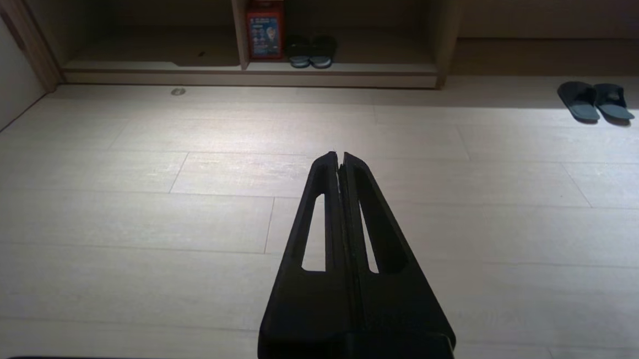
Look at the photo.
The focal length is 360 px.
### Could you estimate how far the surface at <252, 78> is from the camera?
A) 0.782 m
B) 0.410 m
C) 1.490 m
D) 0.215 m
C)

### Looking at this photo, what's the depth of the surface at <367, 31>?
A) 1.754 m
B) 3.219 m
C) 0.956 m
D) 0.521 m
A)

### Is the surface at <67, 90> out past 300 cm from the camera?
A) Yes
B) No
B)

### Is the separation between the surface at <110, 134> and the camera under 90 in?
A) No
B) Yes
B)

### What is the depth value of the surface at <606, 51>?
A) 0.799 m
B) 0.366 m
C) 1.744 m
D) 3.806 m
C)

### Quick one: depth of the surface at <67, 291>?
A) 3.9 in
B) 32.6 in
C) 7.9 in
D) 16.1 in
B)

